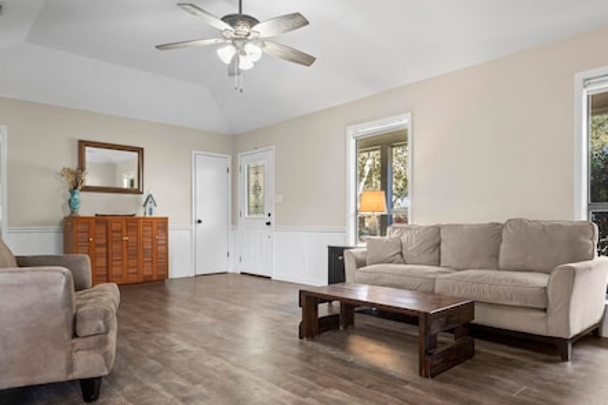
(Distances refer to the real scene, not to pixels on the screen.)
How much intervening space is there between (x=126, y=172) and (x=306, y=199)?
9.23 feet

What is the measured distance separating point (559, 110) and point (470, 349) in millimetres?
2302

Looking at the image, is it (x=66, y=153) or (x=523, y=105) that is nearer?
(x=523, y=105)

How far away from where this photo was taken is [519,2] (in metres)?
3.30

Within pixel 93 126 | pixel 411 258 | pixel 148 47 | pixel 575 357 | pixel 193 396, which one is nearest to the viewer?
pixel 193 396

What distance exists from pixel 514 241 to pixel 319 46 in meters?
2.96

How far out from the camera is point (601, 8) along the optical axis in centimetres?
312

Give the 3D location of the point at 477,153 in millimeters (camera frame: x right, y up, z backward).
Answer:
(1796, 498, -4068)

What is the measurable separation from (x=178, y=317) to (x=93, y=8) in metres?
3.15

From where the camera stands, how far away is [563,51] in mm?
3499

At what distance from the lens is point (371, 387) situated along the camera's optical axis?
2.22 metres

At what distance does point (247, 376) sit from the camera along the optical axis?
2420mm

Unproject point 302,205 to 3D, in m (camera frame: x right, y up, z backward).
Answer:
(-0.01, -0.06, -6.05)

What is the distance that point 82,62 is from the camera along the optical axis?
5489 mm

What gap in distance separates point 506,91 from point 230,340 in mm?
3412

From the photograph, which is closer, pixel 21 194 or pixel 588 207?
pixel 588 207

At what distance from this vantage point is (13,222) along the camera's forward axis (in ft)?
17.6

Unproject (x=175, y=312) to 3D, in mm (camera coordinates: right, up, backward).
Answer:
(-1295, -1123, -4131)

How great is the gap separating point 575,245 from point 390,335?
5.37ft

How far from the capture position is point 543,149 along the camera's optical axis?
358 centimetres

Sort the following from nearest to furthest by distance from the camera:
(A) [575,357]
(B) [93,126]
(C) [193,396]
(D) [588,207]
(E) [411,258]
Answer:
(C) [193,396]
(A) [575,357]
(D) [588,207]
(E) [411,258]
(B) [93,126]

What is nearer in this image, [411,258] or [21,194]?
[411,258]

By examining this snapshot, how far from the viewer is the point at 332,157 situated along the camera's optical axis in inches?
220
